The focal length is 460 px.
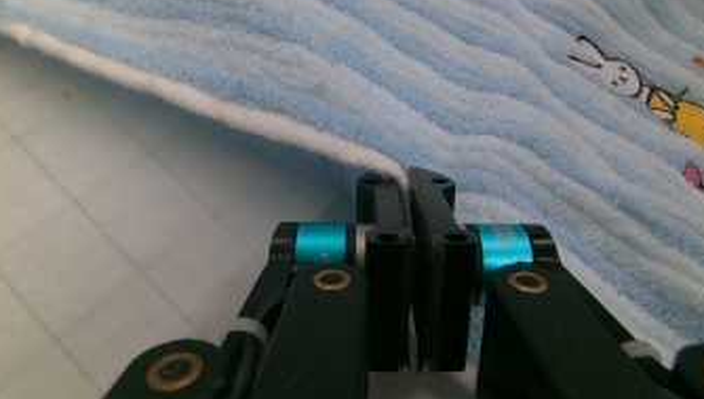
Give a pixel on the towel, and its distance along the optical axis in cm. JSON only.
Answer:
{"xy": [456, 49], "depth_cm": 14.8}

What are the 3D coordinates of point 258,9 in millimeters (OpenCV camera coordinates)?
(-26, -52, 123)

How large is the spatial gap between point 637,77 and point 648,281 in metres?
0.096

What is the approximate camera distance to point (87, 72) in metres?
0.115

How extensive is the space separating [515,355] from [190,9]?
0.111 m

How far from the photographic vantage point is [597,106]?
149 mm

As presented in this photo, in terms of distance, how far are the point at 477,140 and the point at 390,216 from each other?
0.050 metres

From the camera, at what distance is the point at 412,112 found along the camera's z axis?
4.89 inches

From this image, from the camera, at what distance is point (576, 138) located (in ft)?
0.439

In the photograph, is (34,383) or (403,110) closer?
(34,383)

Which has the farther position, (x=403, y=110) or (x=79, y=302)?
(x=403, y=110)

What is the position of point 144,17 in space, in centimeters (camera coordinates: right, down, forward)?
(-5.3, -4.6, 11.5)

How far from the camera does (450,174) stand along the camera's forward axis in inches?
4.44

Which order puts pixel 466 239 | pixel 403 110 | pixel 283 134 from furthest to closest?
1. pixel 403 110
2. pixel 283 134
3. pixel 466 239

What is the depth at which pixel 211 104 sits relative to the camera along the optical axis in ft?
0.362

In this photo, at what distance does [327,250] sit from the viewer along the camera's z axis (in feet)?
0.268

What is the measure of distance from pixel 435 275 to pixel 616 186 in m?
0.076

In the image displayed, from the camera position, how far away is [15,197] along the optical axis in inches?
4.07
